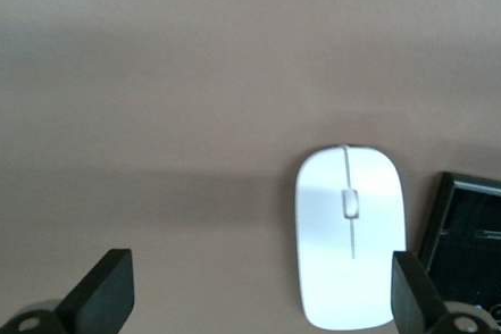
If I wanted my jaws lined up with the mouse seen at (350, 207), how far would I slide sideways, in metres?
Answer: 0.04 right
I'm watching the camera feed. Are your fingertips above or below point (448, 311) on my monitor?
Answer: above
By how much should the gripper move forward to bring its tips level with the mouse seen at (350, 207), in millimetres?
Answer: 65
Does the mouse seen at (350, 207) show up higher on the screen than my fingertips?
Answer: yes
